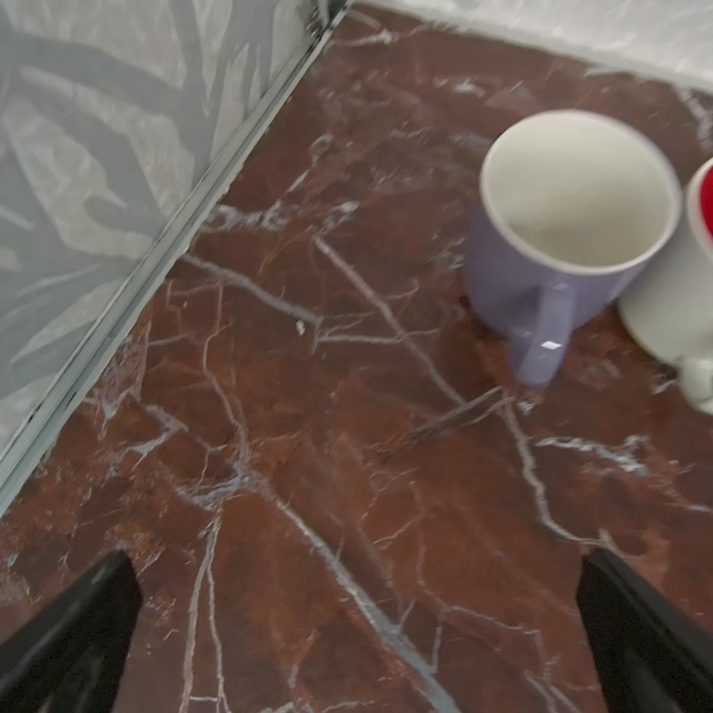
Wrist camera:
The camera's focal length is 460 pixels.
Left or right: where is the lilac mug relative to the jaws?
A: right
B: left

A: right

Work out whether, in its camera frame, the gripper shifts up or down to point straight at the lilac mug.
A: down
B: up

B: up

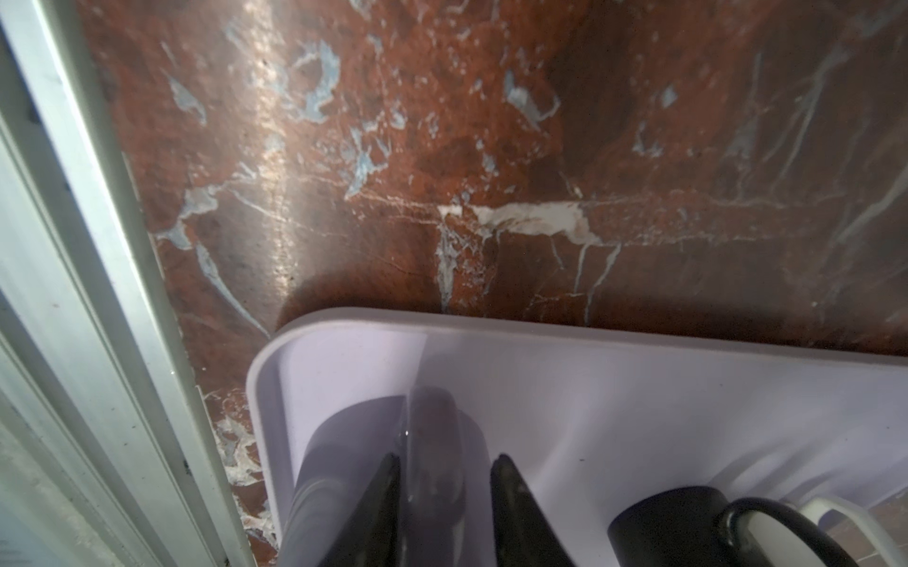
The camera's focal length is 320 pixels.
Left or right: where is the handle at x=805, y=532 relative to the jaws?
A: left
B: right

B: right

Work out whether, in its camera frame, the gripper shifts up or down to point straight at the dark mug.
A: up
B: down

B: down

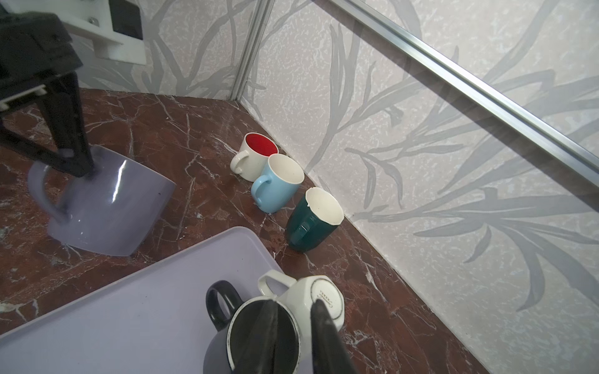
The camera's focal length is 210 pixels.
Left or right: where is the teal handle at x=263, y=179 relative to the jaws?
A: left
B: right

A: left

